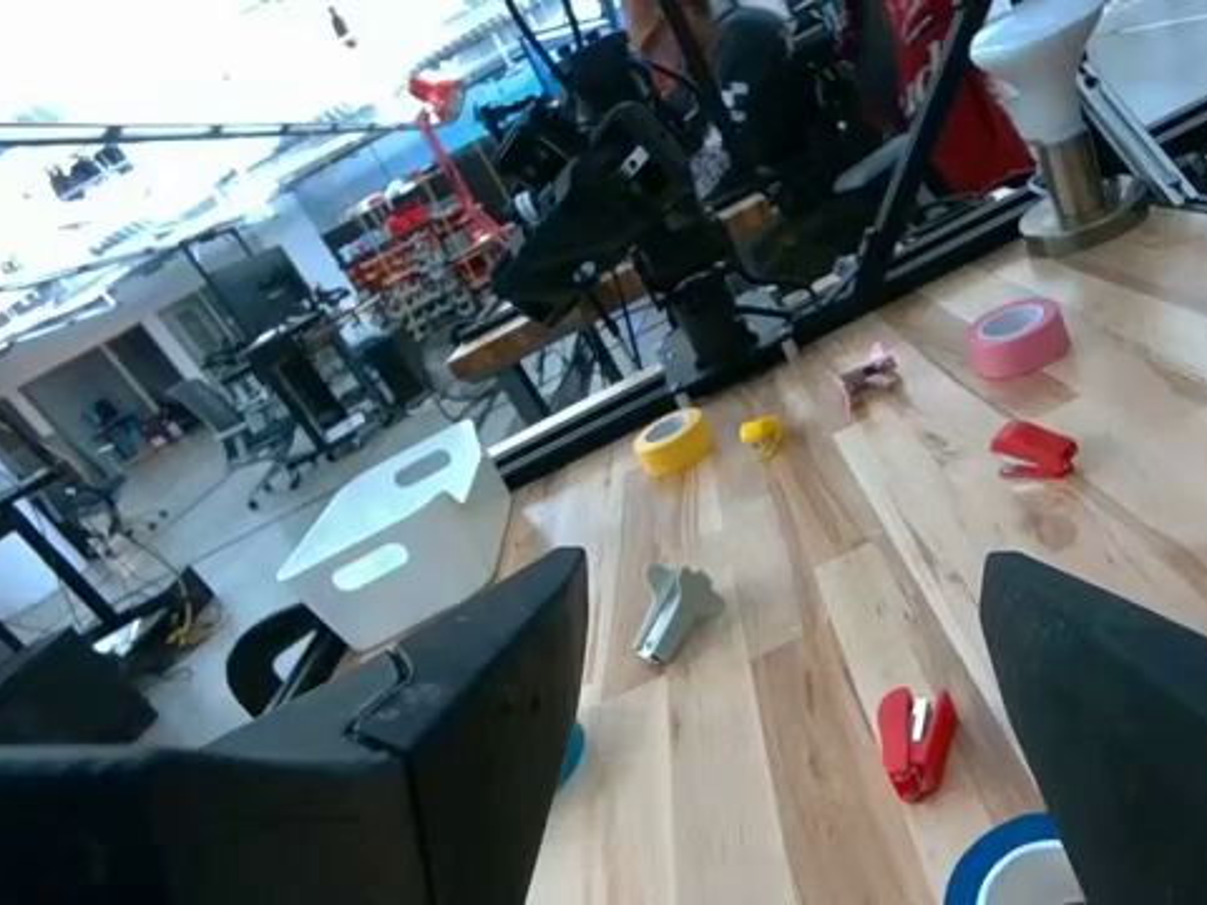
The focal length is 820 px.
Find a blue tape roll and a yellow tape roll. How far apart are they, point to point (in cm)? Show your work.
Blue tape roll: at (1027, 825), depth ≈ 22.9 cm
Yellow tape roll: at (675, 441), depth ≈ 63.3 cm
Difference in the image plane ≈ 17.2 cm
Depth difference = 63.3 − 22.9 = 40.4 cm
Distance = √(difference in the image plane² + depth difference²) = √(17.2² + 40.4²) = 43.9 cm
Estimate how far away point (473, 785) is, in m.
0.065
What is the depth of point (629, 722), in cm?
39.4
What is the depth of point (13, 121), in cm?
398.7
